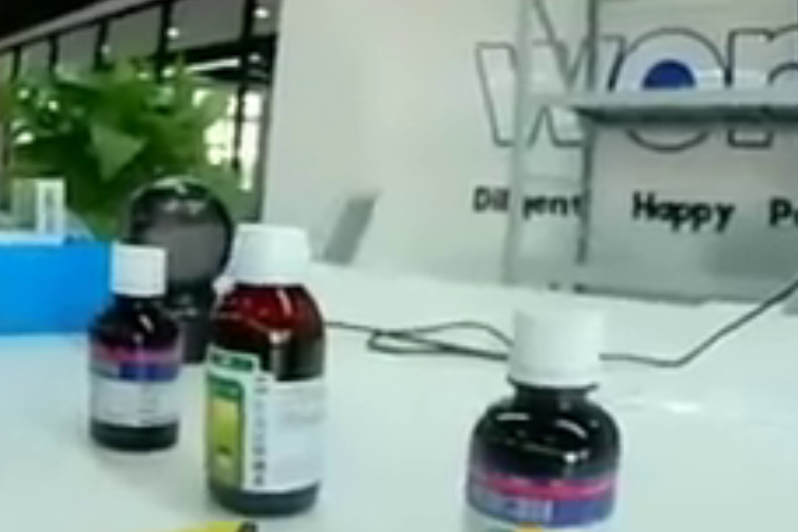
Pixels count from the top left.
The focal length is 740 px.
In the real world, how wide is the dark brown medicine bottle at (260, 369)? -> 4.5 centimetres
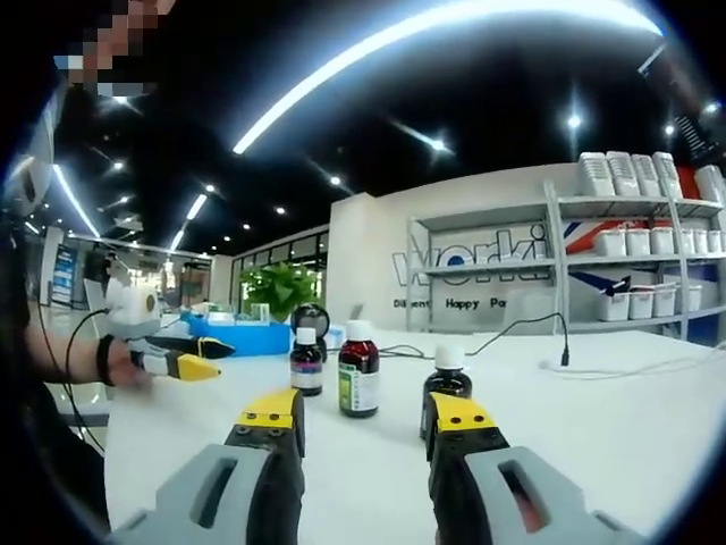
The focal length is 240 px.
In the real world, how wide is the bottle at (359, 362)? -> 4.5 centimetres
